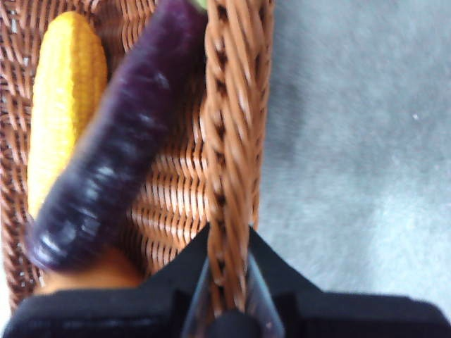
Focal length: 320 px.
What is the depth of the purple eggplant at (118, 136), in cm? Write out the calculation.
Physical span ≈ 3.1 cm
Edge pixels: (92, 122), (155, 156)
Apparent span = √((155 − 92)² + (156 − 122)²) = 72 px
Distance = focal length × physical span ÷ apparent span = 320 × 3.1 ÷ 72 = 13.8 cm
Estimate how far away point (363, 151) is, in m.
0.155
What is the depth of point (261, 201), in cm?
18.9
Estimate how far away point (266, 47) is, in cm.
9.7
